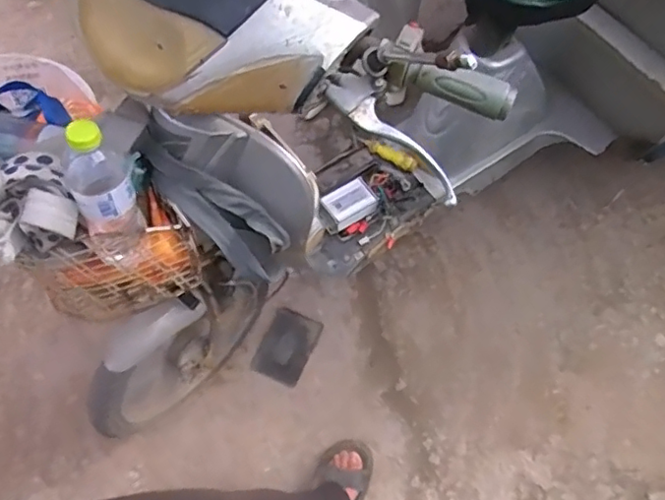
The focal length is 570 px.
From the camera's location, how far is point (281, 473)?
1321 mm

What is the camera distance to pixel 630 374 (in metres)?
1.393

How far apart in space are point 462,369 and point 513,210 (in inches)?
17.85

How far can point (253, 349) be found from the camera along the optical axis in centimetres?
142.0

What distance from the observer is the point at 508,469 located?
4.333 ft

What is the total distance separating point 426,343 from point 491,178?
43.5 centimetres

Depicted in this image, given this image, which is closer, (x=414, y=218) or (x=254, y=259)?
(x=254, y=259)

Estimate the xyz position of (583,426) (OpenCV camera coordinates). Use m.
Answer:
(0.594, 0.417, 1.351)

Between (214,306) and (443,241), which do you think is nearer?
(214,306)

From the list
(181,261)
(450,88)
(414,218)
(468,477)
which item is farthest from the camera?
(468,477)

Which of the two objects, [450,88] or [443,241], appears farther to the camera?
[443,241]

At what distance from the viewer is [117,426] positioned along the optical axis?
42.57 inches

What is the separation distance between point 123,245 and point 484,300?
97.2 centimetres

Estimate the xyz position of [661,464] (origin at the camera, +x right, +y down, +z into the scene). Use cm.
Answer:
(76.1, 49.5, 132.2)

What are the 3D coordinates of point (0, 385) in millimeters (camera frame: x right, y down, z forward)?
(-836, 340, 1439)

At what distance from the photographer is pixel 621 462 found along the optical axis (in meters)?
1.326

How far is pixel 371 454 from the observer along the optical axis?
1.278 m

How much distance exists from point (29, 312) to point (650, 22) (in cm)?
154.3

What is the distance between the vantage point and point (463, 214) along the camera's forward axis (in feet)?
5.013

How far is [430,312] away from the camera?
144.0 centimetres

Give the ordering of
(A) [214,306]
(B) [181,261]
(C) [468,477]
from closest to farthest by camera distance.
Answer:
(B) [181,261], (A) [214,306], (C) [468,477]

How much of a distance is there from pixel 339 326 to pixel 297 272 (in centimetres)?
18.0

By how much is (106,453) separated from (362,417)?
0.606 m
